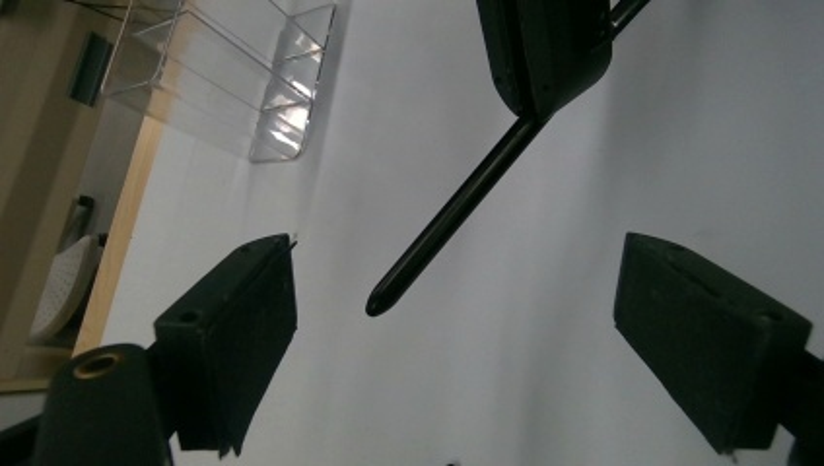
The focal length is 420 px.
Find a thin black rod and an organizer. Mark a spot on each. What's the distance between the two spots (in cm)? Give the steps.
Thin black rod: pixel (399, 278), depth ≈ 11.7 cm
Organizer: pixel (216, 65), depth ≈ 23.2 cm
Gap across the image ≈ 14.9 cm
Depth gap = 23.2 - 11.7 = 11.5 cm
Total distance = √(gap across the image² + depth gap²) = √(14.9² + 11.5²) = 18.8 cm
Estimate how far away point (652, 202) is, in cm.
17.2
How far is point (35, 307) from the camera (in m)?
1.15
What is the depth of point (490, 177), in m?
0.12
